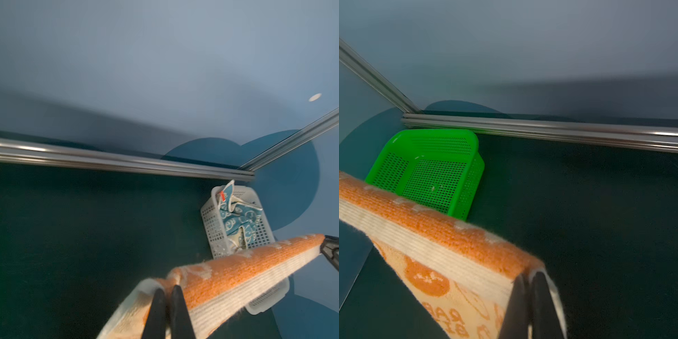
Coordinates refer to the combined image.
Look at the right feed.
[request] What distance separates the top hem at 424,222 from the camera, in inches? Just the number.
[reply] 5.5
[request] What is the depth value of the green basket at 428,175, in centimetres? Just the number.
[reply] 74.4
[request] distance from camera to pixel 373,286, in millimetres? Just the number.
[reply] 665
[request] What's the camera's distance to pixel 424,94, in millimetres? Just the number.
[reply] 692
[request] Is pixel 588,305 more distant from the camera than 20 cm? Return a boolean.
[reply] True
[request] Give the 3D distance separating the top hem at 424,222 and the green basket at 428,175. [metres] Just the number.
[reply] 0.636
